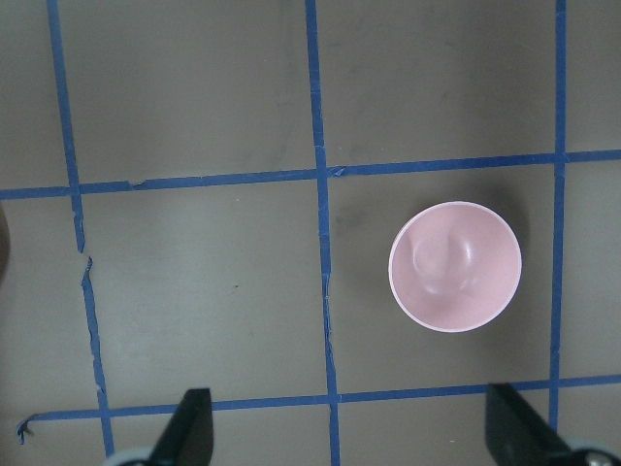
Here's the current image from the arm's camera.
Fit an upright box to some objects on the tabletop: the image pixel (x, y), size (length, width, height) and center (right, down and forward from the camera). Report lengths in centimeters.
- pink bowl: [455, 266]; [11.6, 10.7, 5.1]; [13.4, 3.1, 43.0] cm

